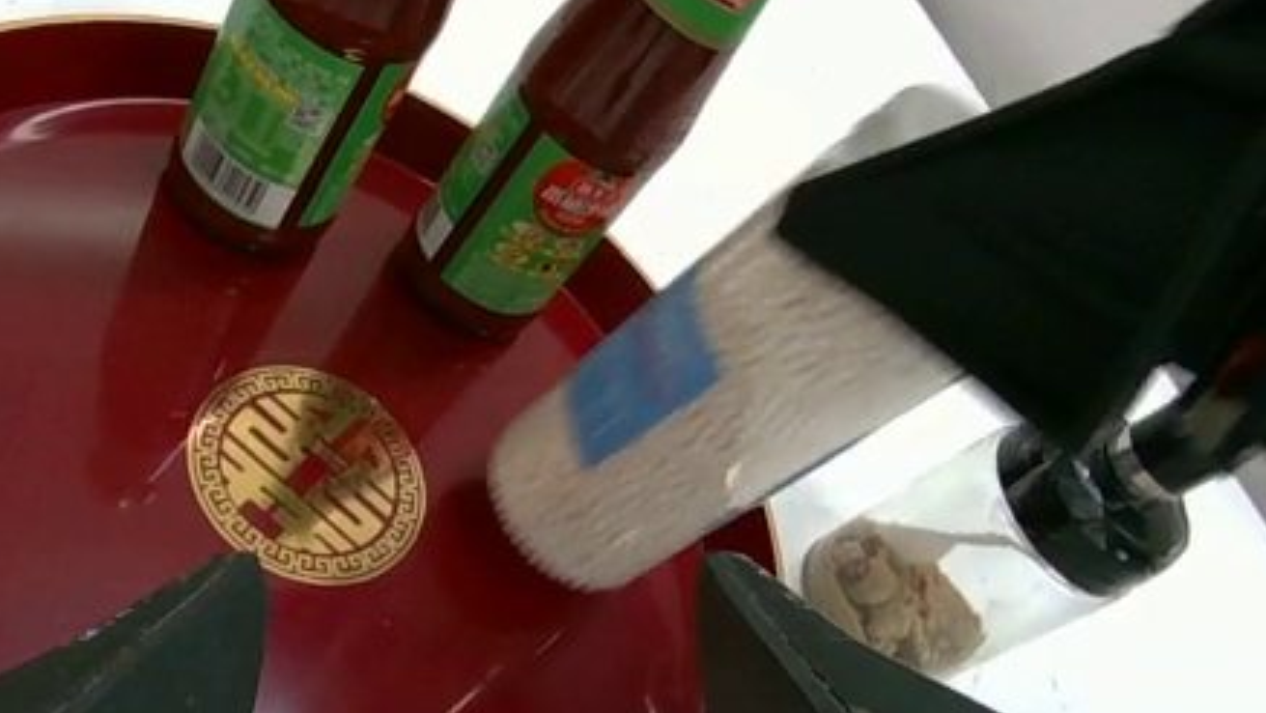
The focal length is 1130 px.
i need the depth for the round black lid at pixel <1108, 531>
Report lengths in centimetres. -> From where the picture was taken, the round black lid at pixel <1108, 531> is about 32.3 cm away.
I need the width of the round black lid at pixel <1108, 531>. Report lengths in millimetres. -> Side to side, the width of the round black lid at pixel <1108, 531> is about 34 mm.
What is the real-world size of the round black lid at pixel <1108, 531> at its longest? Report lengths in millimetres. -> In the real world, the longest dimension of the round black lid at pixel <1108, 531> is about 56 mm.
